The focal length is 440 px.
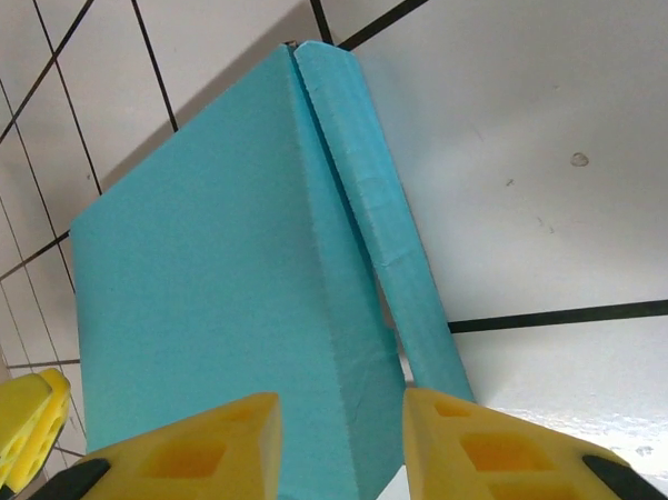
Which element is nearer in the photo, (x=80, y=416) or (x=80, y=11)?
(x=80, y=11)

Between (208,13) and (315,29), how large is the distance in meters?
0.059

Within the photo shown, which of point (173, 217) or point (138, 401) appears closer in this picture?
point (173, 217)

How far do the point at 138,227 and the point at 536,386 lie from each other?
17.3 centimetres

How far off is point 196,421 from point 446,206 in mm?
96

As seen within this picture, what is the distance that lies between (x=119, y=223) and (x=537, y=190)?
0.606 ft

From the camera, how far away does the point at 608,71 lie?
0.105 m

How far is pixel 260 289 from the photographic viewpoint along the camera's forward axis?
14.5 cm

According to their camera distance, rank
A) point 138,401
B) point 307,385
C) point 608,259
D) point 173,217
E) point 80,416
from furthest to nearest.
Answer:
point 80,416 > point 138,401 > point 173,217 > point 307,385 > point 608,259

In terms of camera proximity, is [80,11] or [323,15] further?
[80,11]

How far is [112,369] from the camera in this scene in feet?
0.741

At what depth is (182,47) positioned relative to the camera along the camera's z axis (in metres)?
0.197

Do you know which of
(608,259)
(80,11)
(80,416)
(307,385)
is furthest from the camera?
(80,416)

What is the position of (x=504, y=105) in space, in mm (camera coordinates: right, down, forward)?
(47, -40, 121)

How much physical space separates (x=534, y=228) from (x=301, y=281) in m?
0.069

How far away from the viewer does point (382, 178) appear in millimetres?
138

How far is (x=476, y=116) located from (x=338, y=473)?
4.44 inches

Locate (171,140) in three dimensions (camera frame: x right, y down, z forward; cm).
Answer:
(-6.5, -4.4, 17.6)

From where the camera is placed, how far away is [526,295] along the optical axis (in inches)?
5.09

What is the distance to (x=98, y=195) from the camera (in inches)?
11.10

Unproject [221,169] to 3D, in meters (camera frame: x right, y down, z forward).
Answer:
(-0.040, -0.028, 0.155)

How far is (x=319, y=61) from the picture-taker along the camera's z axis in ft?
0.423

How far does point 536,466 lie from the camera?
64 mm
